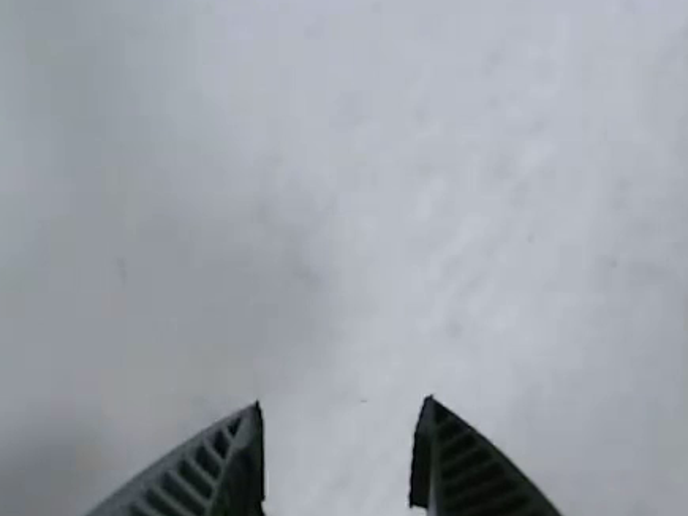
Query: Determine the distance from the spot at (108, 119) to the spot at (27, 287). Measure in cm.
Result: Roughly 4 centimetres.
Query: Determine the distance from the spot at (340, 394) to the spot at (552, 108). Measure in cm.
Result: Roughly 8 centimetres.
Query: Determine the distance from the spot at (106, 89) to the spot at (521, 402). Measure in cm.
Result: Roughly 12 centimetres.
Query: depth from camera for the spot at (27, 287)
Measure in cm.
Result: Around 16 centimetres.
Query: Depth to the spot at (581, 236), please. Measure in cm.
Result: 16 centimetres from the camera.
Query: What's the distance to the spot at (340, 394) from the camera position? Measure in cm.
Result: About 16 centimetres from the camera.
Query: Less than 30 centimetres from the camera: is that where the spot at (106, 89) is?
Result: Yes.
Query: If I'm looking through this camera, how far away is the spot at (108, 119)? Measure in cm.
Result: Approximately 16 centimetres.
